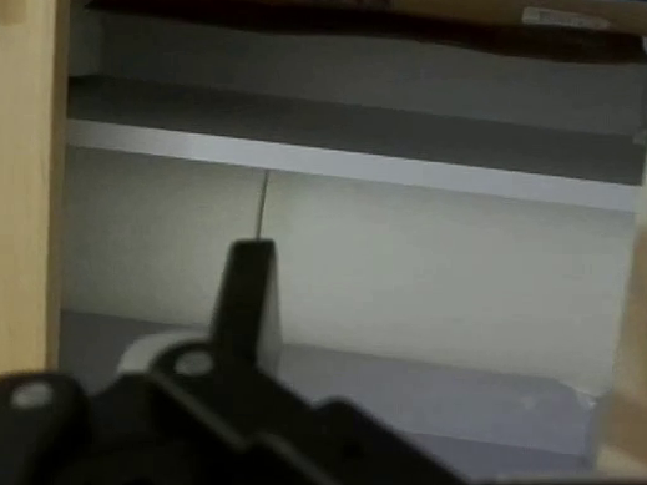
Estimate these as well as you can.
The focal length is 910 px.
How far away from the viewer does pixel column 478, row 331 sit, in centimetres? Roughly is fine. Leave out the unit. 65
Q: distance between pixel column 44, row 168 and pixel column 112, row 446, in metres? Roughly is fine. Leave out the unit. 0.40
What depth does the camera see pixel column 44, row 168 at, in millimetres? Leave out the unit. 488
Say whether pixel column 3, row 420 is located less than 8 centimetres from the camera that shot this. no
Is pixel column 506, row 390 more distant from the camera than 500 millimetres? yes
